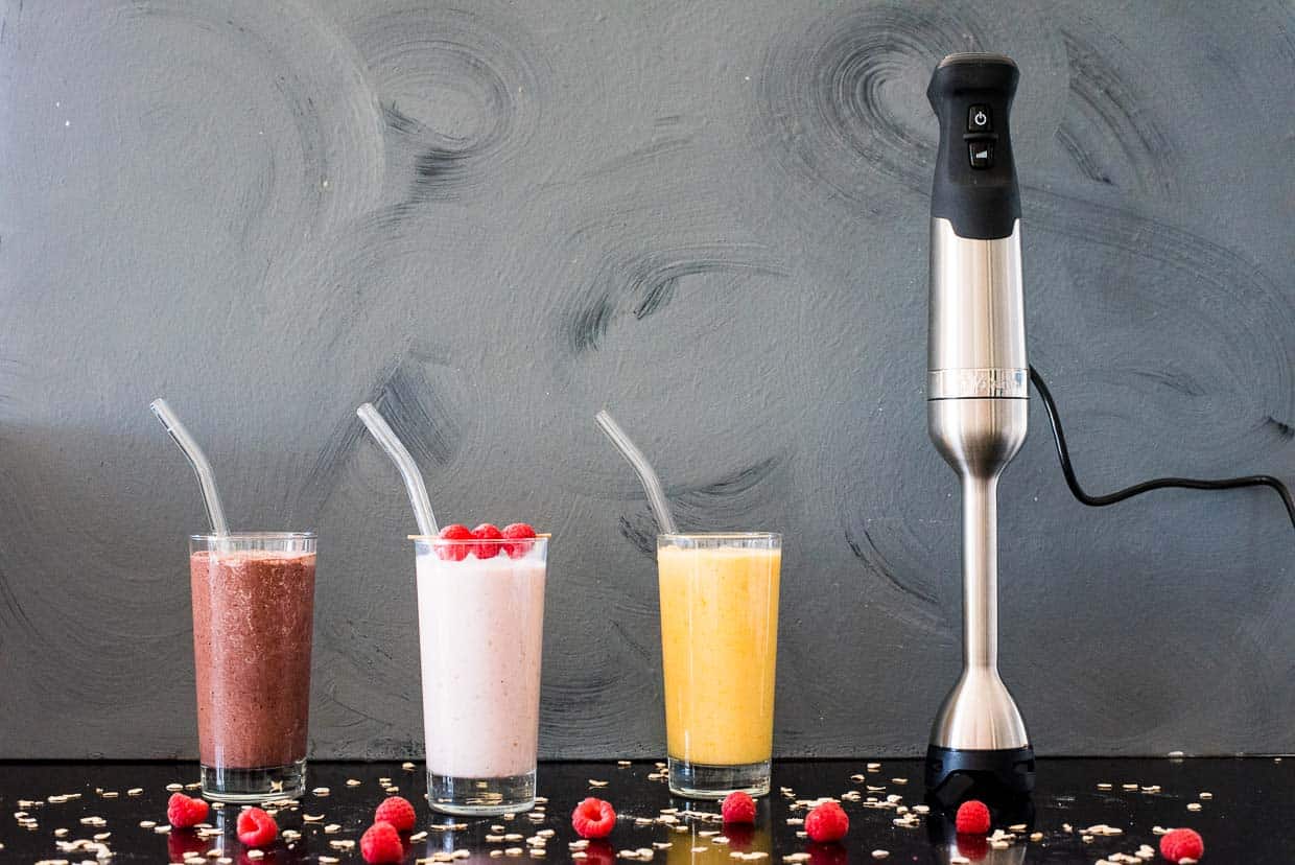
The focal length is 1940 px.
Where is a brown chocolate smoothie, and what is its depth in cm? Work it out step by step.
Pixel: (252, 654)
Edges: (252, 768), (254, 551)
Apparent size = sqrt((254 - 252)^2 + (768 - 551)^2) = 217 px
True size: about 11.6 cm
Depth = focal length * true size / apparent size = 1940 * 11.6 / 217 = 103.7 cm
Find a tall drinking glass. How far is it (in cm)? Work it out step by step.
Pixel: (480, 671)
Edges: (480, 541), (480, 814)
Apparent size = 814 - 541 = 273 px
True size: about 14.2 cm
Depth = focal length * true size / apparent size = 1940 * 14.2 / 273 = 100.9 cm
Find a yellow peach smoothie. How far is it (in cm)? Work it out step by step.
Pixel: (719, 644)
Edges: (719, 535), (719, 766)
Apparent size = 766 - 535 = 231 px
True size: about 12.4 cm
Depth = focal length * true size / apparent size = 1940 * 12.4 / 231 = 104.1 cm
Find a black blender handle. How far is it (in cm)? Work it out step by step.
Pixel: (975, 145)
Edges: (971, 54), (978, 238)
Apparent size = sqrt((978 - 971)^2 + (238 - 54)^2) = 184 px
True size: about 9.8 cm
Depth = focal length * true size / apparent size = 1940 * 9.8 / 184 = 103.3 cm
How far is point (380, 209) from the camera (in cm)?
115.8
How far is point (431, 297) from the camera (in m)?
1.16
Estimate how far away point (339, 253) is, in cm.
115.7
